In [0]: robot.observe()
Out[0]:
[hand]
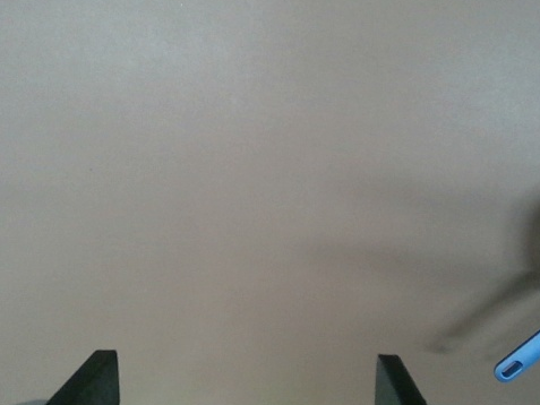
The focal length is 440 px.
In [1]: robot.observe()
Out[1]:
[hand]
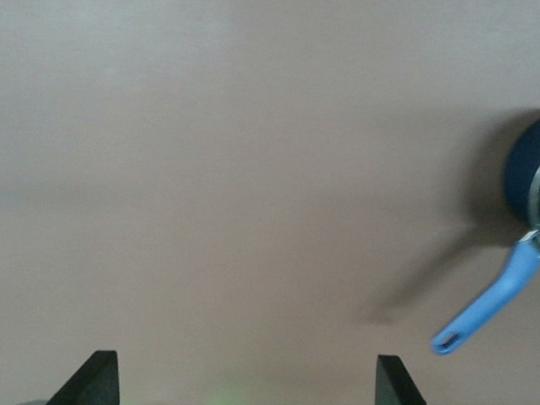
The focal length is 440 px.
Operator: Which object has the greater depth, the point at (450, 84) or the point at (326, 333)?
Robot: The point at (326, 333)
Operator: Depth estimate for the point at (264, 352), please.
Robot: Roughly 63.5 cm
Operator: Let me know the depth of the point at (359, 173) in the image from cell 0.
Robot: Roughly 61.0 cm
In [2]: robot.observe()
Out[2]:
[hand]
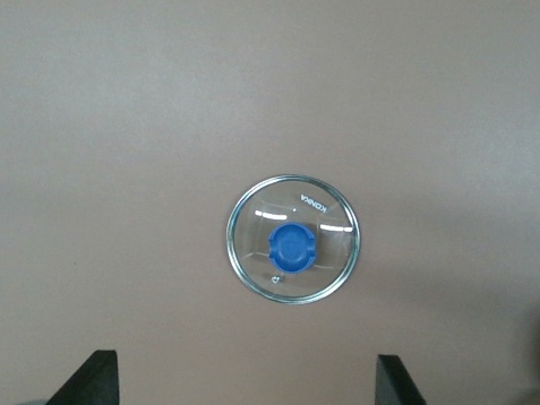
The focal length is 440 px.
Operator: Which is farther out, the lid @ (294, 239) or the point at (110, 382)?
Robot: The lid @ (294, 239)
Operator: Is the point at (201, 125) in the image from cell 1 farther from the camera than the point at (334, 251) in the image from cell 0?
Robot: Nope
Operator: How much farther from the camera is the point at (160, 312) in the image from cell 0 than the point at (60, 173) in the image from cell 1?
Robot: 9.9 cm
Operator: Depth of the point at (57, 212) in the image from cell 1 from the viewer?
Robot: Roughly 58.5 cm
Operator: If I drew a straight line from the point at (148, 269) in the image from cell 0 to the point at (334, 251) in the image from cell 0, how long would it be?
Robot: Roughly 27.6 cm
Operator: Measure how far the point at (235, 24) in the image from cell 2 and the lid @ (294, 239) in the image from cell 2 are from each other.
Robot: Roughly 27.6 cm
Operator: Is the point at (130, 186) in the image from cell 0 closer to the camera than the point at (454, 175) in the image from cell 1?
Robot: Nope
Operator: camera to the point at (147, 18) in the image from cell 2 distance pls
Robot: Roughly 55.6 cm
